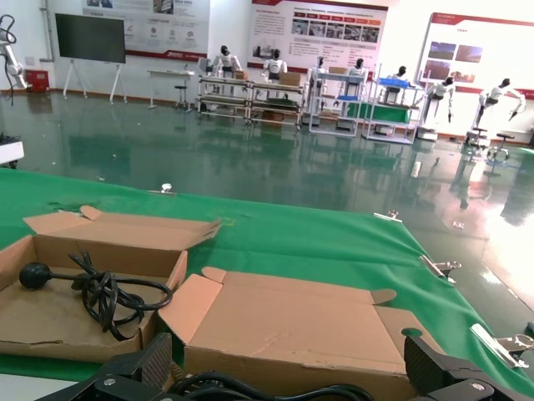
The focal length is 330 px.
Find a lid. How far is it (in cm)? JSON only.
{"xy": [130, 230], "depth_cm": 64.1}
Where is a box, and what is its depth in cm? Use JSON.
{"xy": [45, 322], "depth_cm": 40.2}
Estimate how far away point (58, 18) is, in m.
6.06
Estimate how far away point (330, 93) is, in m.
6.46
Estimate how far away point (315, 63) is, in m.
6.60
